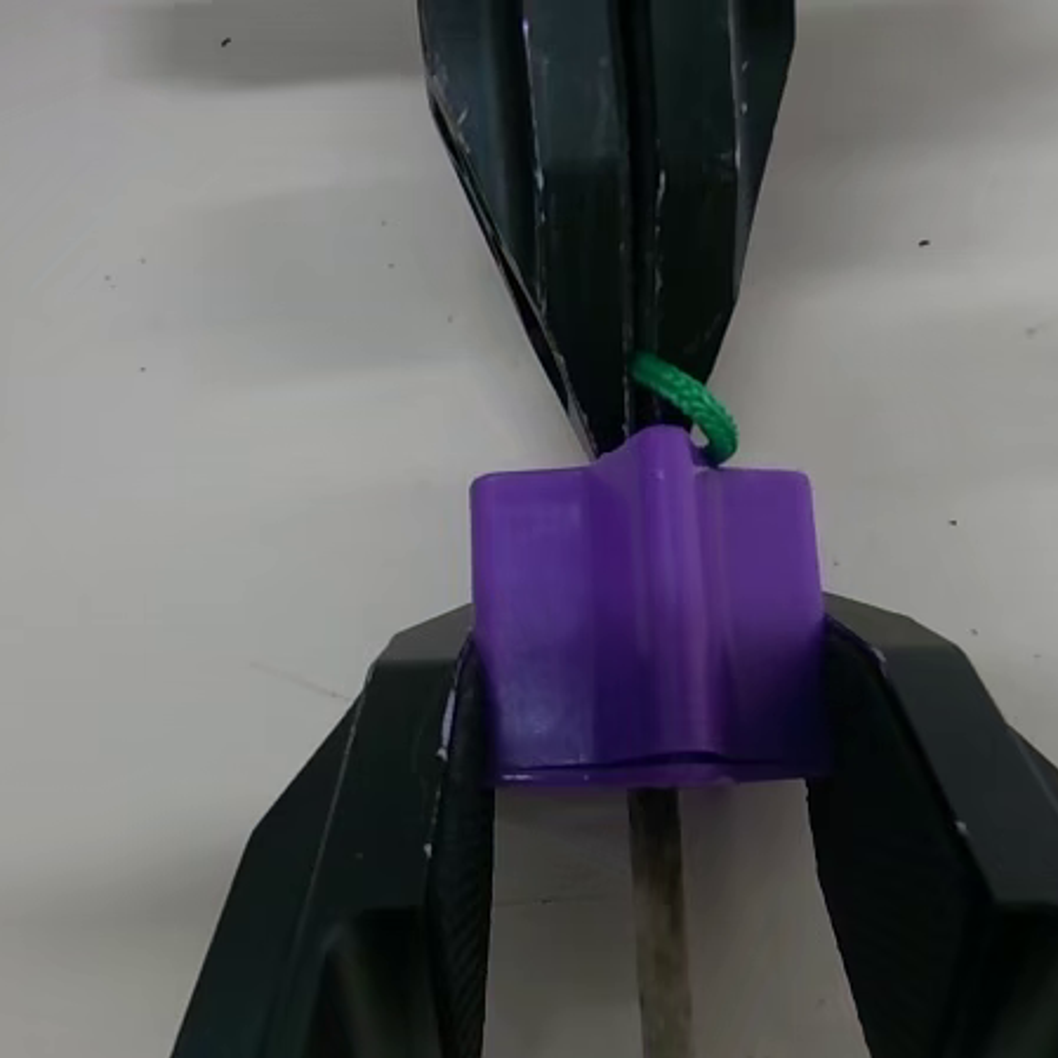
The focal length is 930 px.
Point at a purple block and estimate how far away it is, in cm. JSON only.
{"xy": [649, 594], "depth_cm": 7.8}
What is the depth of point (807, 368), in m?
0.109
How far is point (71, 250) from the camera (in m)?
0.117
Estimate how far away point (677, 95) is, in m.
0.081
